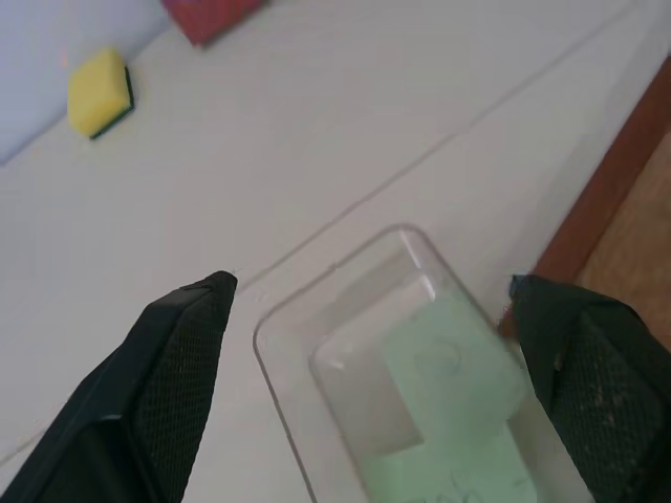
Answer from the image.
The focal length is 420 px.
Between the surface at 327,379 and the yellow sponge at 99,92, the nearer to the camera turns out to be the surface at 327,379.
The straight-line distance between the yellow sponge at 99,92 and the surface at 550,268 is four hundred eighty-four millimetres.
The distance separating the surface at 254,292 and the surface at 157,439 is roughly two hundred twenty-one millimetres.
